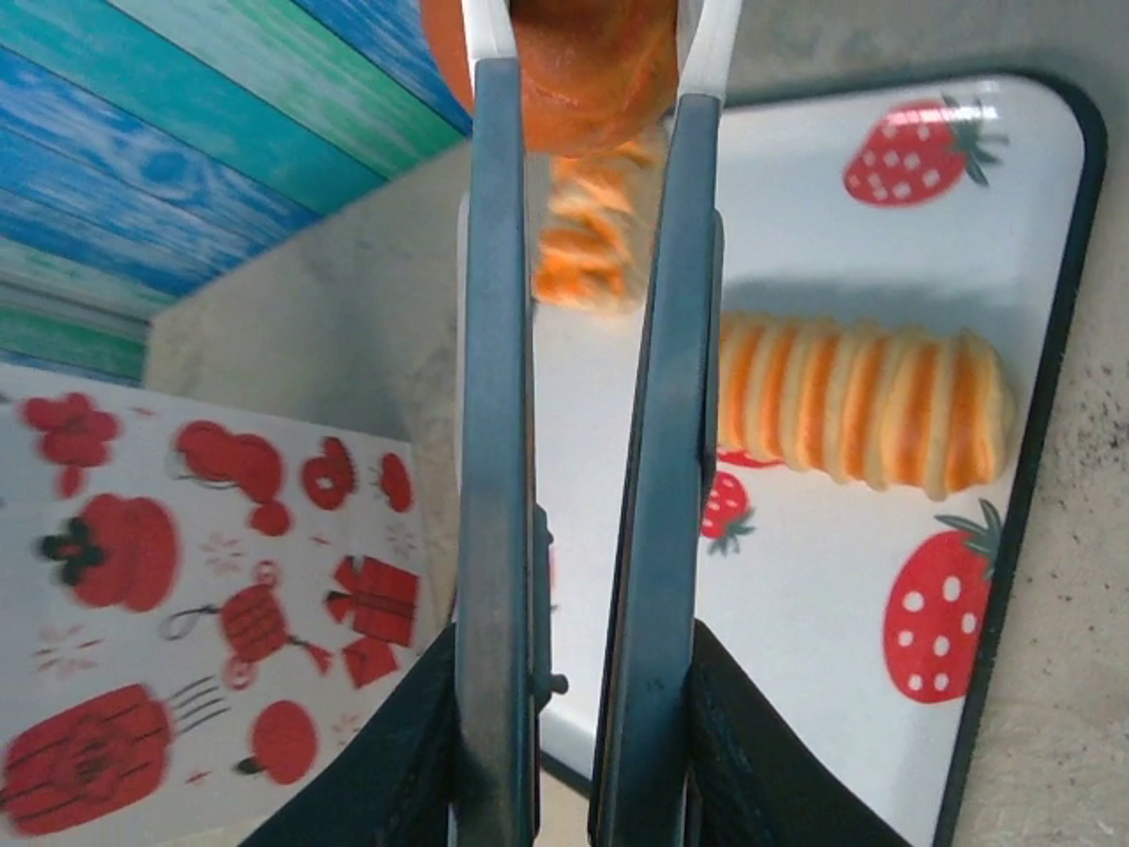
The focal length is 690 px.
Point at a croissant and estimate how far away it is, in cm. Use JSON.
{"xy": [872, 404], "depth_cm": 26.1}
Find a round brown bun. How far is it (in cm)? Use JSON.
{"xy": [597, 57], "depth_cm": 14.2}
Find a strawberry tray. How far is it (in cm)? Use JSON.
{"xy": [856, 599], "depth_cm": 28.7}
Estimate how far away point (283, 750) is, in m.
0.33
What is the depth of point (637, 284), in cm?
36.9
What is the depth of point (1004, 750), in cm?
24.9
